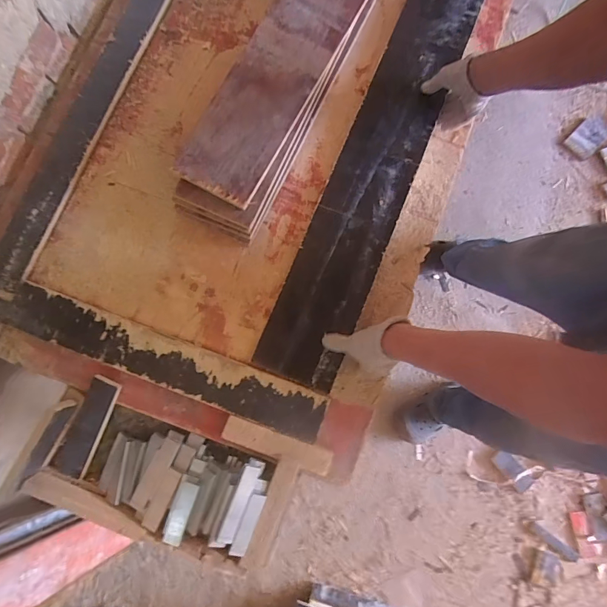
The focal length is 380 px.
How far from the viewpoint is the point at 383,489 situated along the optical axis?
127.1cm

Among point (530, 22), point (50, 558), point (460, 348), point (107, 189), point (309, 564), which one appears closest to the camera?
point (460, 348)

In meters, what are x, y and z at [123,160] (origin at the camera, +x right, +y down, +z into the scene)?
(-0.352, -0.281, 0.747)

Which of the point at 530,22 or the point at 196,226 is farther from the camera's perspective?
the point at 530,22

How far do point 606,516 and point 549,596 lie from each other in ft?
1.034

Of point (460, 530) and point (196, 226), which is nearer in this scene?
point (196, 226)

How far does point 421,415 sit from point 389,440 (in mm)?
148

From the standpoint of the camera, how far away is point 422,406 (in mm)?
1278

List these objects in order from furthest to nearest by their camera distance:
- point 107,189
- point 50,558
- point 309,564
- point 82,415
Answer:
1. point 309,564
2. point 50,558
3. point 107,189
4. point 82,415

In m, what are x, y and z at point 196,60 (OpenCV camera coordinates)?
(-0.223, -0.506, 0.793)

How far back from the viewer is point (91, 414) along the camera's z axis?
66.5cm

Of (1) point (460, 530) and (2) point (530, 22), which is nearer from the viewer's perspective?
(1) point (460, 530)

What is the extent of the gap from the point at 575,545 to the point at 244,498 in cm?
123.6

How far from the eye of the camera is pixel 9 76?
0.684 meters

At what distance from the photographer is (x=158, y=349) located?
2.209 feet

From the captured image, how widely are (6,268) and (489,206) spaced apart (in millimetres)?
1472

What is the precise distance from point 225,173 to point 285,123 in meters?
0.145

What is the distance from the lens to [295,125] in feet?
2.284

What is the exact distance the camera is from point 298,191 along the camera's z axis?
0.744 m

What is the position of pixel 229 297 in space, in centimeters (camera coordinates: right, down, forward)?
(-13.6, -1.2, 70.6)

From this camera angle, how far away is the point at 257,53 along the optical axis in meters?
0.705

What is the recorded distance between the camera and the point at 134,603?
4.024 feet

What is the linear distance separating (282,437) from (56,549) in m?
0.656
